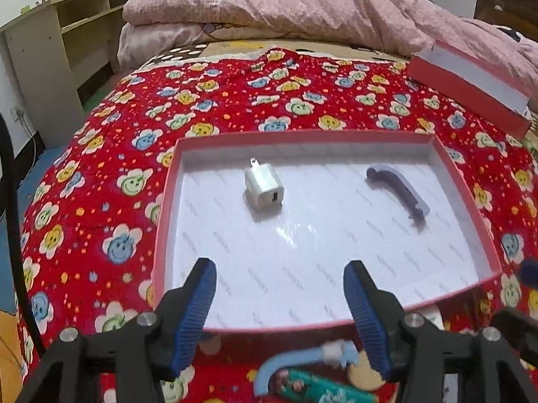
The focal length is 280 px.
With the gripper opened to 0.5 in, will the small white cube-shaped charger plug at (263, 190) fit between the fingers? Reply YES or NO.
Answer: NO
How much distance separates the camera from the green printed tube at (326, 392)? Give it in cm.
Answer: Close to 15.1 cm.
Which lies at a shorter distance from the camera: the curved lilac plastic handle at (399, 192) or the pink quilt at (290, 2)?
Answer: The curved lilac plastic handle, it seems.
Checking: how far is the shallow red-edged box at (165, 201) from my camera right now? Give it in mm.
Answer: 210 mm from the camera.
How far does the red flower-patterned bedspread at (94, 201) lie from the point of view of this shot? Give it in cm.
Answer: Somewhere near 24.1 cm.
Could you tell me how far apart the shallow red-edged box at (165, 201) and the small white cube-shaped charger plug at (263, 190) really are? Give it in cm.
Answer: About 8.1 cm.
